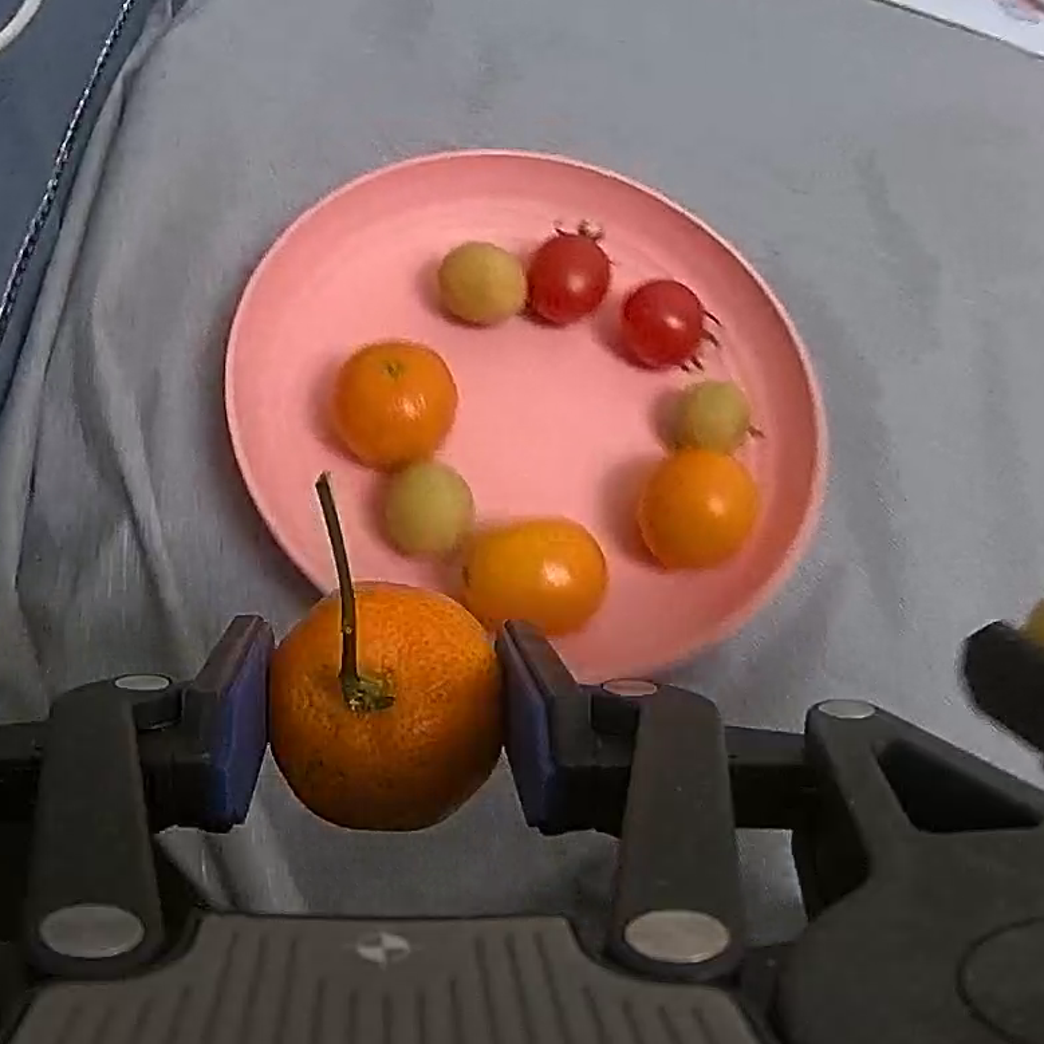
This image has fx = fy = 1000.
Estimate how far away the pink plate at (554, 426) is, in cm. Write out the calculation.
True size ~ 20.3 cm
Opposite edges: (239, 301), (820, 504)
Apparent size = sqrt((820 - 239)**2 + (504 - 301)**2) = 615 px
Depth = focal length * true size / apparent size = 1000 * 20.3 / 615 = 33.0 cm
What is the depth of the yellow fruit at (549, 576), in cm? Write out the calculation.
True size ~ 4.2 cm
Opposite edges: (465, 562), (605, 586)
Apparent size = sqrt((605 - 465)**2 + (586 - 562)**2) = 142 px
Depth = focal length * true size / apparent size = 1000 * 4.2 / 142 = 29.6 cm
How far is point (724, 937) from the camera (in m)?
0.06
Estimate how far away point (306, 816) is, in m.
0.27
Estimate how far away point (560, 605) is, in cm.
28.1
